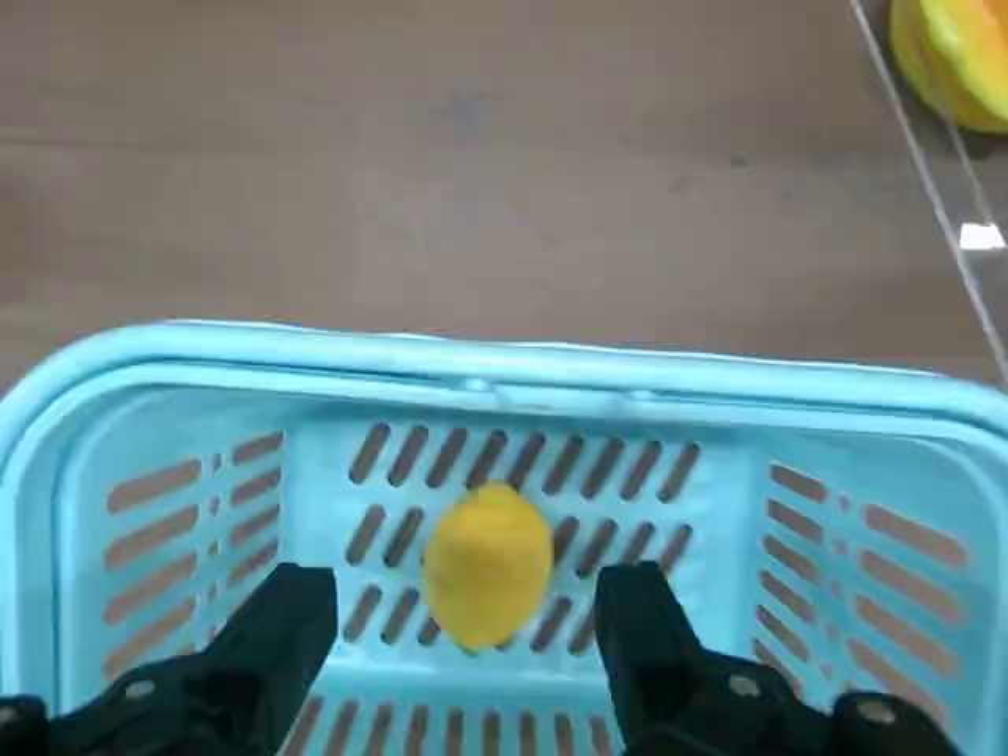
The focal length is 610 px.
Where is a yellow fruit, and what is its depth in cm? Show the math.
Pixel: (487, 563)
Edges: (434, 619), (541, 512)
Apparent span = √((541 − 434)² + (619 − 512)²) = 151 px
True span ≈ 7.5 cm
Distance from the camera = focal length × true span ÷ apparent span = 610 × 7.5 ÷ 151 = 30.3 cm
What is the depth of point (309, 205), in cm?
33.5
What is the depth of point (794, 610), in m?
0.29
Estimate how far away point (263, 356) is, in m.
0.16
